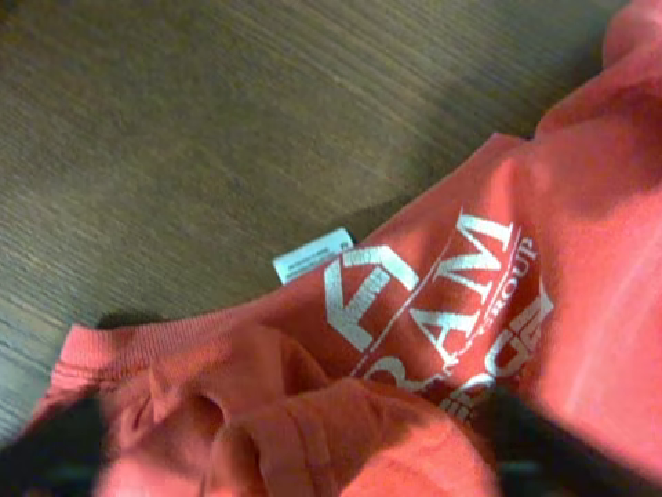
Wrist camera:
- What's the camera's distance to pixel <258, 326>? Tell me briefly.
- Relative to the camera, pixel <258, 326> sits at a depth of 15.3 centimetres.
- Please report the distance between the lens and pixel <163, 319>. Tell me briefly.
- The depth of pixel <163, 319> is 17.4 centimetres.
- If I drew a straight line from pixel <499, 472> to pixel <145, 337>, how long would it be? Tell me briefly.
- Pixel <145, 337> lies at a distance from pixel <499, 472> of about 12.7 centimetres.
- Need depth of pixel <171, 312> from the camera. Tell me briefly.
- The depth of pixel <171, 312> is 17.5 centimetres.
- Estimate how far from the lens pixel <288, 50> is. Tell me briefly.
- Looking through the camera, pixel <288, 50> is about 19.6 centimetres away.
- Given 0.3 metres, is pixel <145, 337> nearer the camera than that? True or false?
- True
